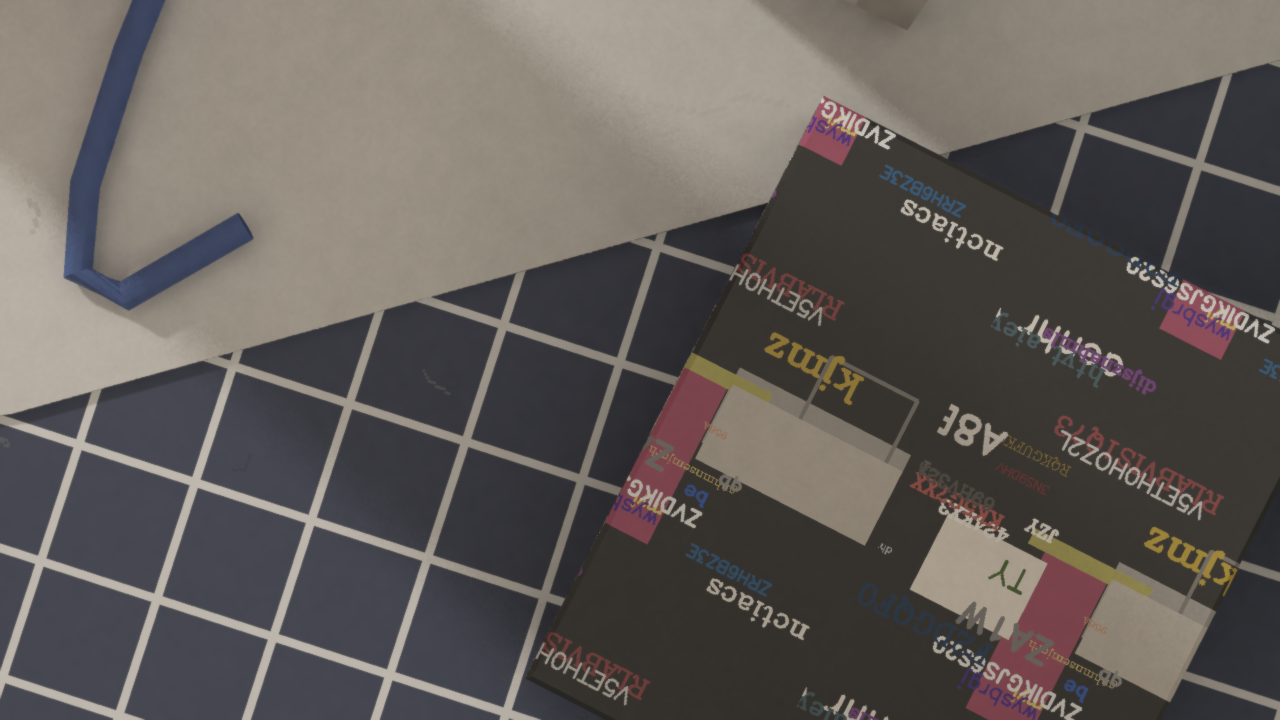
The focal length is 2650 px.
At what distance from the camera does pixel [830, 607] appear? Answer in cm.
Its depth is about 35.9 cm.
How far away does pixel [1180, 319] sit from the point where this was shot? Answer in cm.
Approximately 35.9 cm.
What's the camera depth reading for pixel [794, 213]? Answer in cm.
36.0 cm from the camera.
